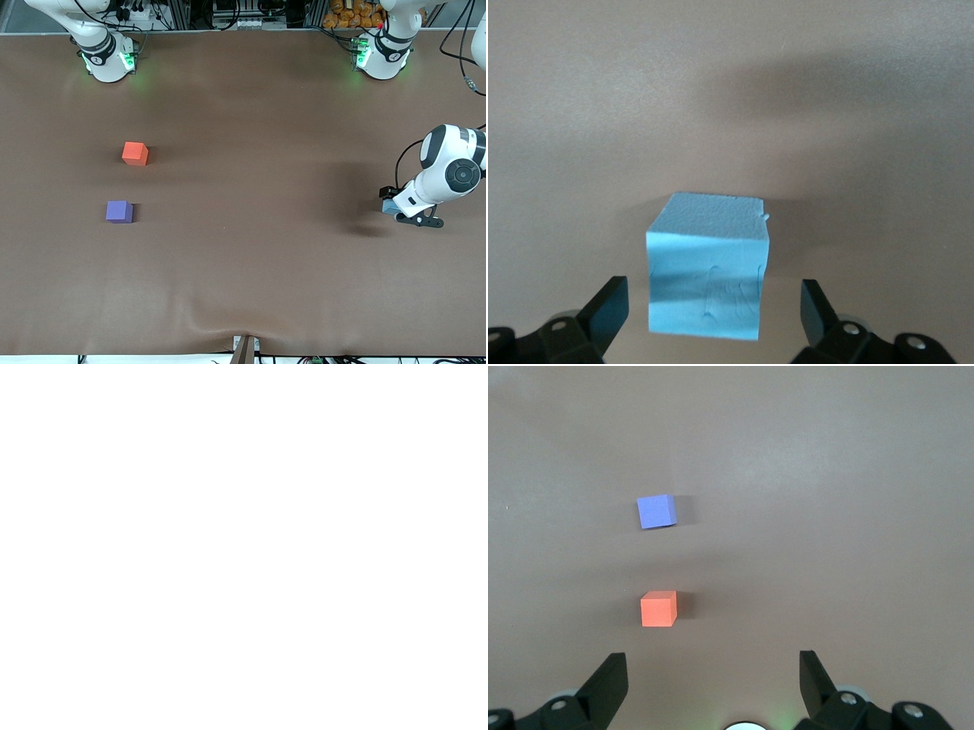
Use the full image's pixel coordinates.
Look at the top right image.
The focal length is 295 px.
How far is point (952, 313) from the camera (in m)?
0.209
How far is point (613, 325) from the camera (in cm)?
13.5
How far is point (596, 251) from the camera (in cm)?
20.8
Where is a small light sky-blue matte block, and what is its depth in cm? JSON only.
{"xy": [708, 265], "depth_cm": 13.7}
